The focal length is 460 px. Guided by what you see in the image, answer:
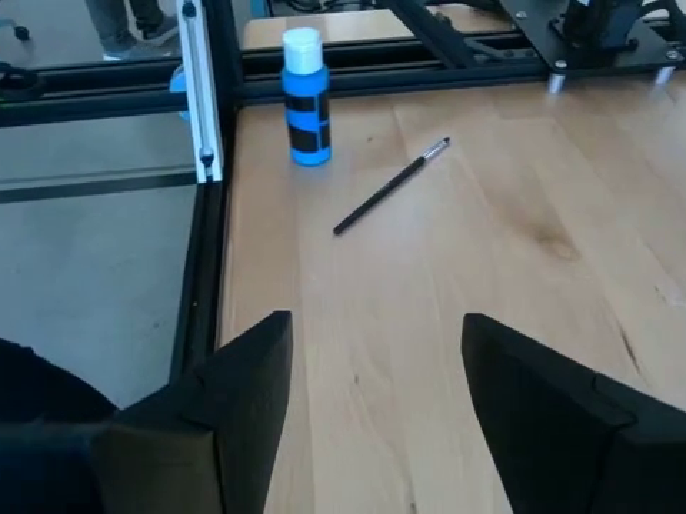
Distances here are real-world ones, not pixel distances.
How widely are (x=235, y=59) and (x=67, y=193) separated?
1.483 metres

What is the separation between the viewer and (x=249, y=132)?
0.413 metres

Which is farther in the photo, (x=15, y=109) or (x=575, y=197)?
(x=15, y=109)

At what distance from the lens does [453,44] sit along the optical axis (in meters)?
0.416

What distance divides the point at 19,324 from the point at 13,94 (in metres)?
1.066

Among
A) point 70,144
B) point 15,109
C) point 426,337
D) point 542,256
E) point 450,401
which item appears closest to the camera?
point 450,401

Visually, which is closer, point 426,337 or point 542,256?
point 426,337

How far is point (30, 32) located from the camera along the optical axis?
242.1 cm

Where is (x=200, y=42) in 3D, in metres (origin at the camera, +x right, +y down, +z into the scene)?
(-0.111, -0.168, 0.360)

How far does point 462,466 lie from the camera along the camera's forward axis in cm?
22.8

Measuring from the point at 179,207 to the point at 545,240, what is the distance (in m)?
1.401

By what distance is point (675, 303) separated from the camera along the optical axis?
0.284 metres

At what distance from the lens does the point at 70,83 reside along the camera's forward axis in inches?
17.72

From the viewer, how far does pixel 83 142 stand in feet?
5.884

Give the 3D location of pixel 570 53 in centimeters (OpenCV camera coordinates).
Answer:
(21.5, -19.1, 43.4)

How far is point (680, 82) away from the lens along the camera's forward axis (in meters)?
0.441

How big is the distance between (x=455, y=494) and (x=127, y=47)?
99.36 inches
